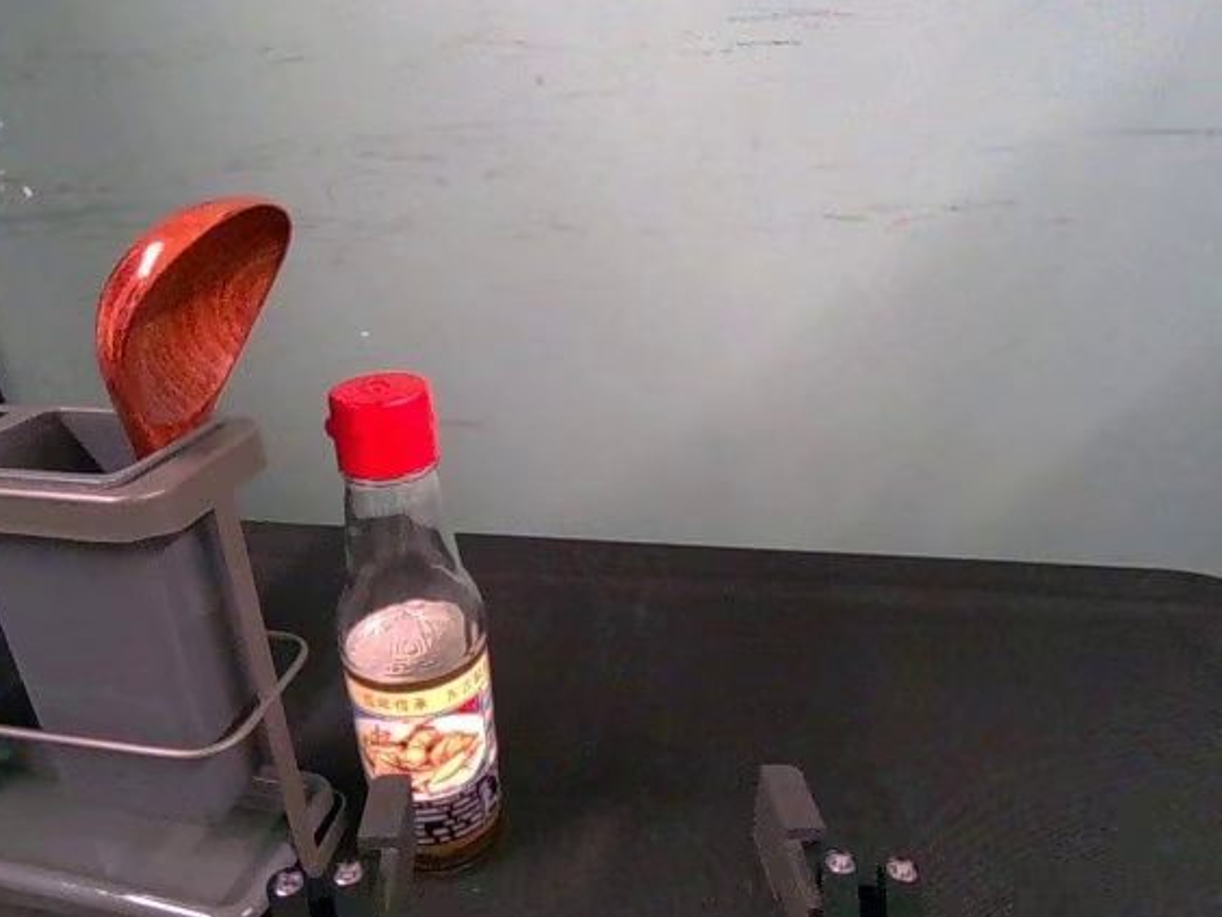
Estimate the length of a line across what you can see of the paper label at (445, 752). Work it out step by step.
Real span ≈ 4.8 cm
Edge pixels: (366, 766), (498, 743)
Apparent span = √((498 - 366)² + (766 - 743)²) = 134 px
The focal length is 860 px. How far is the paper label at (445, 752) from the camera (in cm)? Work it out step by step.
Depth = focal length · real span / apparent span = 860 · 4.8 / 134 = 30.8 cm
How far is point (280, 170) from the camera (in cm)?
75.3
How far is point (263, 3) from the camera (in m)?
0.695
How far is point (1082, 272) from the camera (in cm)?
66.8
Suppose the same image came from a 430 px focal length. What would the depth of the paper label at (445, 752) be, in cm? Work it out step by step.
Depth = focal length · real span / apparent span = 430 · 4.8 / 134 = 15.4 cm
